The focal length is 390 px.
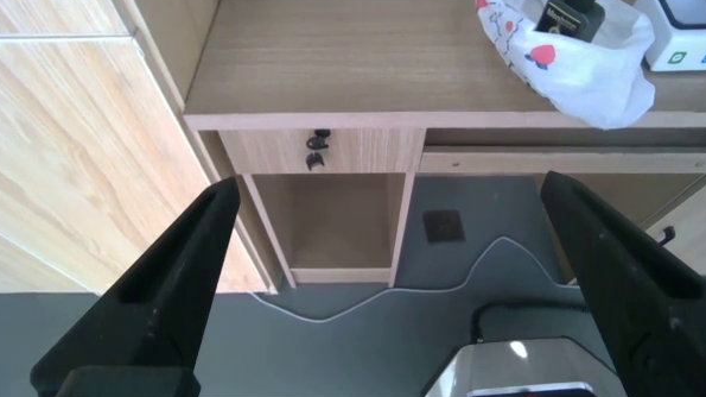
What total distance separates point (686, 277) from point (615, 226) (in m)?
0.020

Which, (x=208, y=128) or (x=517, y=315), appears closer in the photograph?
(x=208, y=128)

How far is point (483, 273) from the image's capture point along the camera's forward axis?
113.0cm

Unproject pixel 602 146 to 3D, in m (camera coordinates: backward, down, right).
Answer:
(-0.602, -0.079, 0.380)

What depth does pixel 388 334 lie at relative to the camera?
1.040m

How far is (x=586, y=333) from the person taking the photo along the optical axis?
3.408ft

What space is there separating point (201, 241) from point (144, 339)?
3.1 centimetres

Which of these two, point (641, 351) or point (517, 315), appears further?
point (517, 315)

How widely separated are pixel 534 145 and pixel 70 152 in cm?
68.1

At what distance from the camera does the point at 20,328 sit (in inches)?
42.75

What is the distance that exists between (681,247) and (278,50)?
0.975 metres

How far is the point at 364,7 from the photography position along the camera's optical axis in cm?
63.5

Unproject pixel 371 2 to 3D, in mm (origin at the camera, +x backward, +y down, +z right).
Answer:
(-642, -316, 31)

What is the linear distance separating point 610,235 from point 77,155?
0.654 metres

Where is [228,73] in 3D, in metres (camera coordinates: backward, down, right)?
(-0.544, -0.172, -0.172)

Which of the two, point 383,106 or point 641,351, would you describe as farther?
point 383,106

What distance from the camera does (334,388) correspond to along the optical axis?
3.187ft

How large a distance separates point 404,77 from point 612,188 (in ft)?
2.141

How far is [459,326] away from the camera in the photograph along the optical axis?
104.9 cm

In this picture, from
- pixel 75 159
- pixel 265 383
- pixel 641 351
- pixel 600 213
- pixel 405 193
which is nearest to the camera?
pixel 641 351

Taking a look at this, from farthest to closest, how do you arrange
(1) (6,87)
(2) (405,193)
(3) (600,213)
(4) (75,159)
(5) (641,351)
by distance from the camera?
(2) (405,193), (4) (75,159), (1) (6,87), (3) (600,213), (5) (641,351)

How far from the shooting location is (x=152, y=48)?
441mm

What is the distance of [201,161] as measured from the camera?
582 mm
